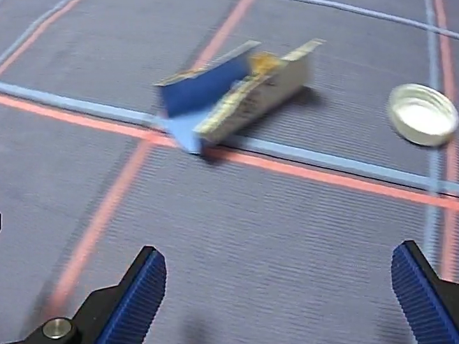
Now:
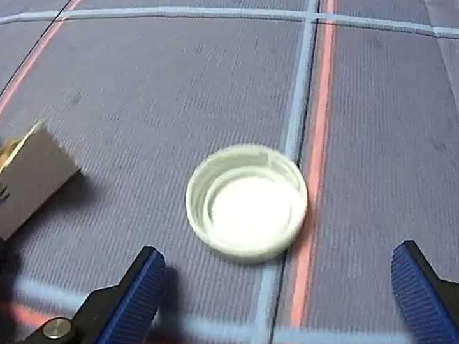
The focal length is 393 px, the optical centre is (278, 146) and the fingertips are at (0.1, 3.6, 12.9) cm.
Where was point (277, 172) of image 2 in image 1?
[433, 104]
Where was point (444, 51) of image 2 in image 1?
out of view
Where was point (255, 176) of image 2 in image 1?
[423, 103]
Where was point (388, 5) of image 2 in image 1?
out of view
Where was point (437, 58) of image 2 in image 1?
out of view
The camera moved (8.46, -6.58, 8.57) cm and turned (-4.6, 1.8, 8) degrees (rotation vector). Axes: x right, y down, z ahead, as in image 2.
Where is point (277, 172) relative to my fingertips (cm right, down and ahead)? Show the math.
Match in image 1: (433, 104)
Lens distortion: too large to triangulate
Depth ~ 13.7 cm
Right of the camera = (x - centre x) * depth / focal length = (277 - 278) * 13.7 / 393 = 0.0 cm
Down from the camera = (y - centre y) * depth / focal length = (172 - 146) * 13.7 / 393 = 0.9 cm
From the fingertips = (right, down, depth) - fingertips = (0.0, 0.9, 13.7) - (0.1, 3.6, 12.9) = (-0.1, -2.7, 0.8) cm
Between the fingers? no
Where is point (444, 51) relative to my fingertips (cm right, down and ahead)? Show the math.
Match in image 1: out of view, so can't triangulate
Depth ~ 19.4 cm
Right of the camera ~ 9.0 cm
Down from the camera ~ -5.1 cm
From the fingertips = (right, down, depth) - fingertips = (9.0, -5.1, 19.4) - (0.1, 3.6, 12.9) = (8.9, -8.7, 6.5) cm
Between the fingers? no
